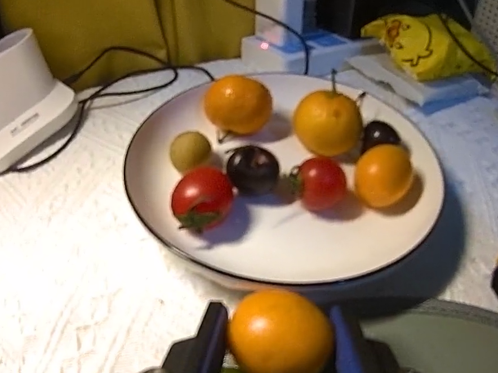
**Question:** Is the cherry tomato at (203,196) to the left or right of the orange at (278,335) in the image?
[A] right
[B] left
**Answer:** B

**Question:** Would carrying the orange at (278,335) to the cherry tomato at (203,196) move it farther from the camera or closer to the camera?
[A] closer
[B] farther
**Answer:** B

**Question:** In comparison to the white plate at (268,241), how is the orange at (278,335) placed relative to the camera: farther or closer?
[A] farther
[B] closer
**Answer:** B

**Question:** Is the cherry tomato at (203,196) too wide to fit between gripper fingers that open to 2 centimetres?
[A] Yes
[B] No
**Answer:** A

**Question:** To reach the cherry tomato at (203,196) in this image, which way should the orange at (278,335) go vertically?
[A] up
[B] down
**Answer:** A

